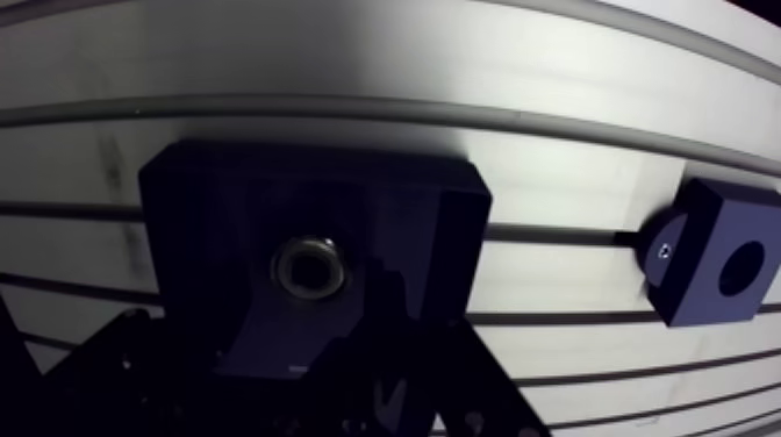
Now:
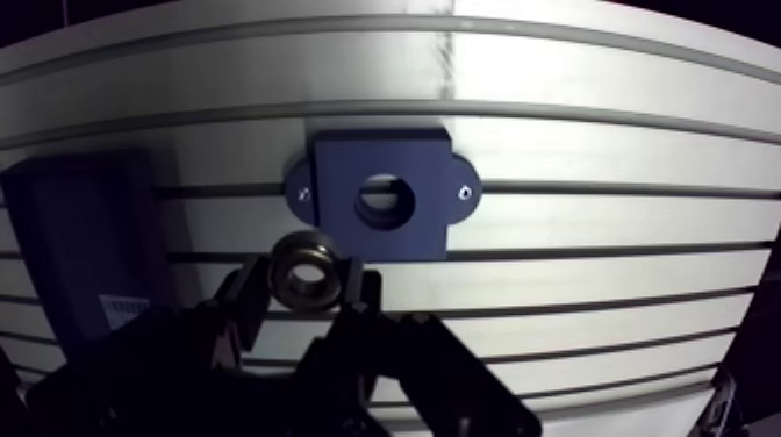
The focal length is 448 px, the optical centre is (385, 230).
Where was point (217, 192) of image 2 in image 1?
[542, 234]
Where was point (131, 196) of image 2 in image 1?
[415, 233]
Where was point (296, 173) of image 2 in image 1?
[669, 226]
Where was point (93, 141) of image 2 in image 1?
[350, 129]
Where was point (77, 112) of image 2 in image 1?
[327, 71]
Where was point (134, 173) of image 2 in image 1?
[442, 199]
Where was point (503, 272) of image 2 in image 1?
[752, 326]
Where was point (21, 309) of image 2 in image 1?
hidden
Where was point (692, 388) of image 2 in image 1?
out of view
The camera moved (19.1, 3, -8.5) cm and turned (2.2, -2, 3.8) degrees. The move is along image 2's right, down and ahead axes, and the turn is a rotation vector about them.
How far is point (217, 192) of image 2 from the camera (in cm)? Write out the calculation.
Same point in image 1: (542, 234)
Lens distortion: too large to triangulate
Depth by eye: about 28.0 cm
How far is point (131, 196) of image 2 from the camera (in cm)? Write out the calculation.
Same point in image 1: (415, 233)
Lens distortion: too large to triangulate
Depth by eye: about 26.6 cm
